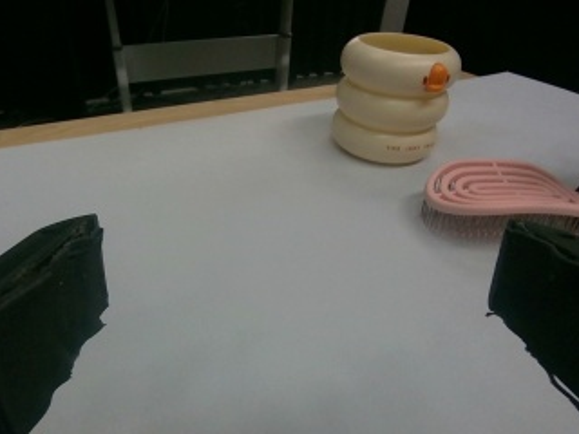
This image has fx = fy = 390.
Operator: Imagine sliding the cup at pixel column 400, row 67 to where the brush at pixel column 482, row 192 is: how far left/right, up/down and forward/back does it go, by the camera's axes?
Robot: 4.5 centimetres right, then 10.3 centimetres down, then 3.6 centimetres back
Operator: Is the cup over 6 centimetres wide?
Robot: Yep
